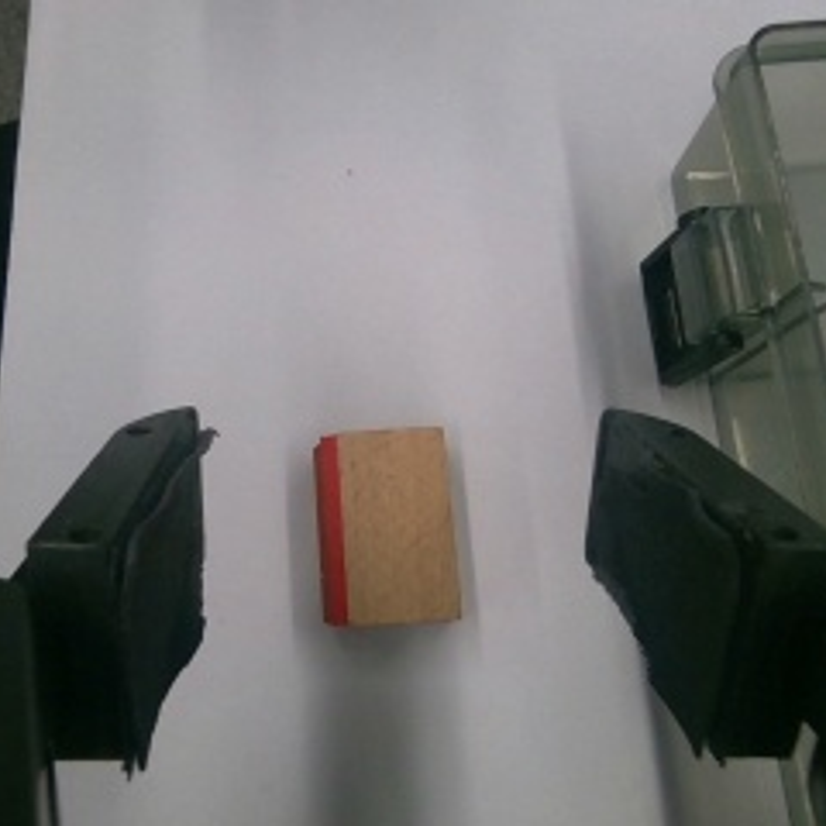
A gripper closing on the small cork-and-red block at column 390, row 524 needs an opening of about 2.5 centimetres.
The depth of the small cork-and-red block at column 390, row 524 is 13.6 centimetres.
